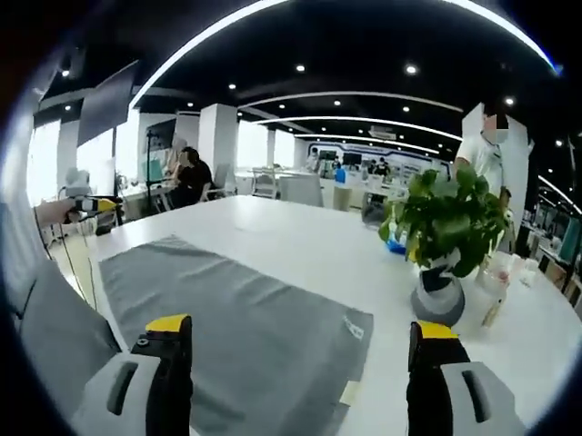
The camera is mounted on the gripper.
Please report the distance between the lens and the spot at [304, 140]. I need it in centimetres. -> Roughly 251.2 centimetres from the viewpoint.
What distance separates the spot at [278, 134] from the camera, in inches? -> Somewhere near 98.7 inches.
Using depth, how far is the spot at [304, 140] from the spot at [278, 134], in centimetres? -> I get 37.5 centimetres.
